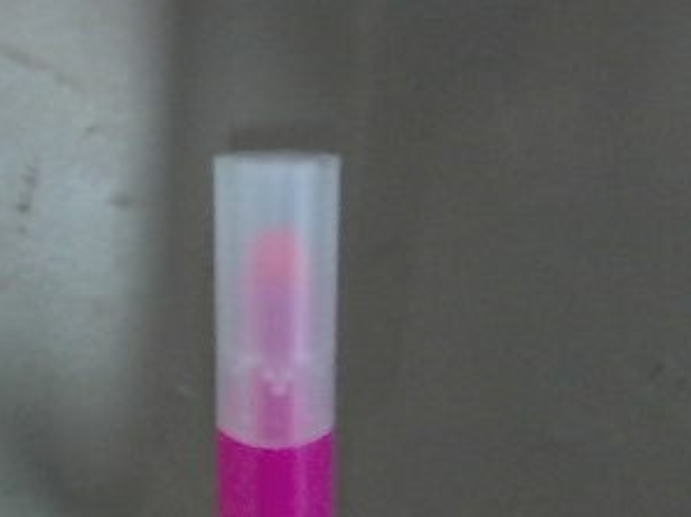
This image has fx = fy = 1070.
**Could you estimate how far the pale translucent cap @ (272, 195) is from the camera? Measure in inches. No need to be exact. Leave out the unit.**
5

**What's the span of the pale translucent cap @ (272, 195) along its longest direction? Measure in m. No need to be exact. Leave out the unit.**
0.04

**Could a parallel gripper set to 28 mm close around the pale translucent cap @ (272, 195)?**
Yes.

